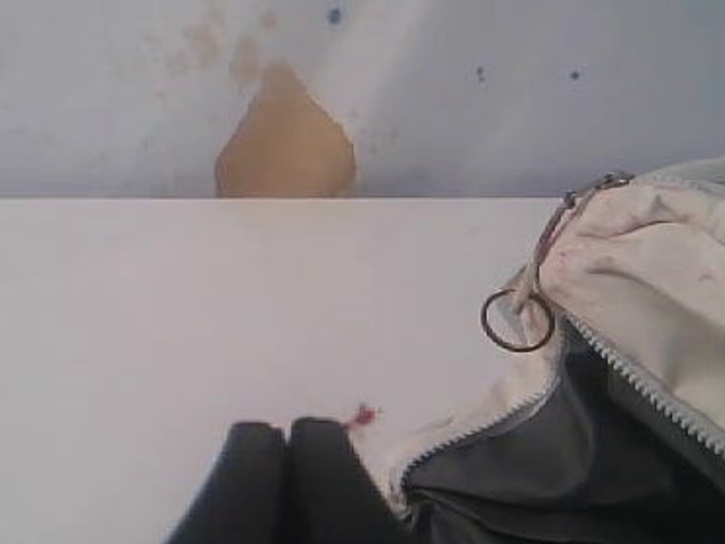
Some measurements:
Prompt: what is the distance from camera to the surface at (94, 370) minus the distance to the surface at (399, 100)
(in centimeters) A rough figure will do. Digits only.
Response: -23

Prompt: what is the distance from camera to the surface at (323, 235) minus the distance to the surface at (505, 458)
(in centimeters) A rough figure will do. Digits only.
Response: 32

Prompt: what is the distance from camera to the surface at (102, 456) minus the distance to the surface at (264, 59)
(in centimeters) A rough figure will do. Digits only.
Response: -28

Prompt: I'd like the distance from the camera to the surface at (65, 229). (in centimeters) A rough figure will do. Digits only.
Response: 69

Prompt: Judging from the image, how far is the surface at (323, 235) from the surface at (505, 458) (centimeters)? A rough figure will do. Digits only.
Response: 35

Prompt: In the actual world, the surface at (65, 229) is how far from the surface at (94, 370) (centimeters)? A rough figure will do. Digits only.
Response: 19

